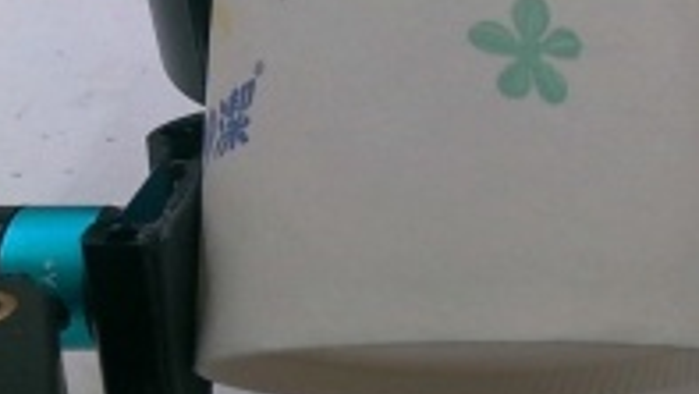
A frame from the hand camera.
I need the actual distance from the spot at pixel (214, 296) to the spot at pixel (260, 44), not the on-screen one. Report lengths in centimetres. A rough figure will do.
Approx. 2 centimetres.
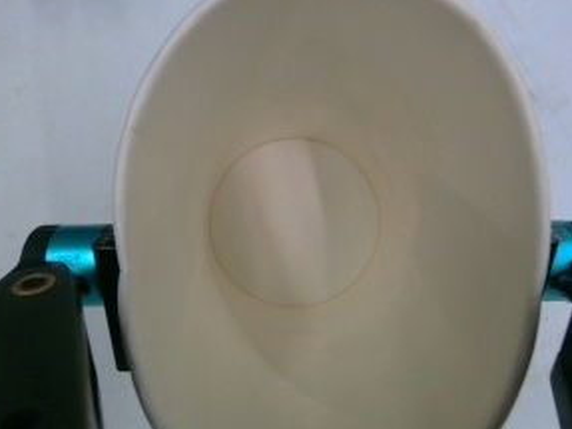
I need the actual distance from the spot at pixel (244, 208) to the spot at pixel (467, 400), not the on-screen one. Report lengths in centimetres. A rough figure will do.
Approx. 7 centimetres.
